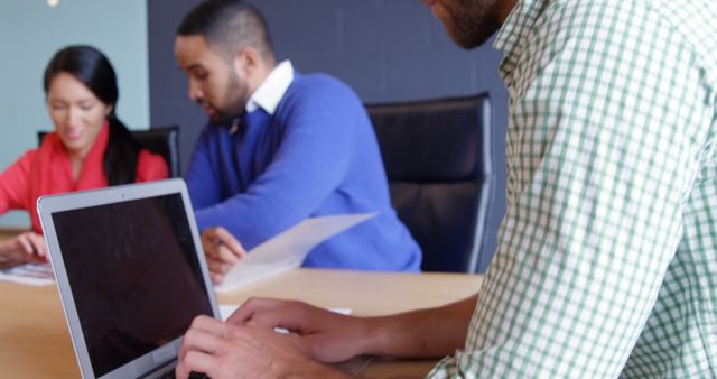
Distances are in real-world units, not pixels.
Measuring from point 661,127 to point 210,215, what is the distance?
3.81 feet

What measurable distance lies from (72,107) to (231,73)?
553 mm

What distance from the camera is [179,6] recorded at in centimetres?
330

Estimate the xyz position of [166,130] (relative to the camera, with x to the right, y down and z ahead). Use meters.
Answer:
(-0.57, -0.18, 2.29)

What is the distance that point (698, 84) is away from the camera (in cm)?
53

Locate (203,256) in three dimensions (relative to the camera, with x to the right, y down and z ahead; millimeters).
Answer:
(-189, 81, 936)

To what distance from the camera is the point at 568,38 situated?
0.54 m

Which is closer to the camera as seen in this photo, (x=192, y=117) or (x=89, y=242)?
(x=89, y=242)

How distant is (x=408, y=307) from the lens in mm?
1127

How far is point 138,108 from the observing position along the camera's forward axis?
3.39m

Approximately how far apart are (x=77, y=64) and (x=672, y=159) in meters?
1.95

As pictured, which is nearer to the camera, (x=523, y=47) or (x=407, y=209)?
(x=523, y=47)

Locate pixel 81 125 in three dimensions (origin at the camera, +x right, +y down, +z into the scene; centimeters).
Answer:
(-78, -18, 216)

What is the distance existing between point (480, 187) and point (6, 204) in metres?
1.37

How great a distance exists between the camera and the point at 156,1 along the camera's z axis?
11.0 feet

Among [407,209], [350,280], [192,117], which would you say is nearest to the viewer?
[350,280]

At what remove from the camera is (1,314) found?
1095 mm

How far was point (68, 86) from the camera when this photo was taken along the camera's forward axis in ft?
7.09

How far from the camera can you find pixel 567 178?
52 cm

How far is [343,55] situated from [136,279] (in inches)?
92.6

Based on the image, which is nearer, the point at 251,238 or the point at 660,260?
the point at 660,260

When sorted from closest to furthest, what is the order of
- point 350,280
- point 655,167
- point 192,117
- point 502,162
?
1. point 655,167
2. point 350,280
3. point 502,162
4. point 192,117

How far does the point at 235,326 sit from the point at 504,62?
35 cm
